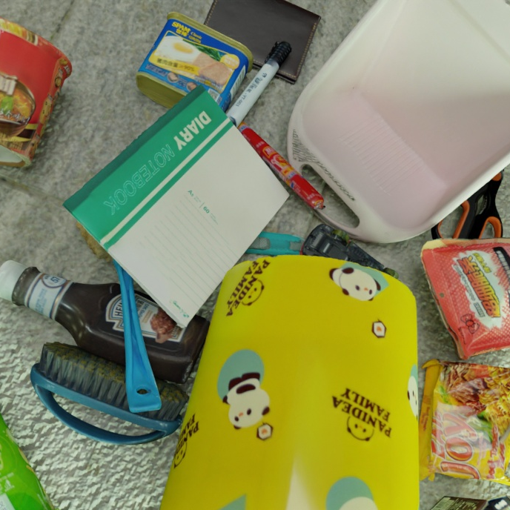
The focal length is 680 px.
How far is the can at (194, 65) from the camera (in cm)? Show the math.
Opposite edges: (151, 47), (237, 92)
Actual span ≈ 10.5 cm
Apparent span = √((237 - 151)² + (92 - 47)²) = 97 px
Depth = focal length × actual span / apparent span = 680 × 10.5 / 97 = 73.6 cm
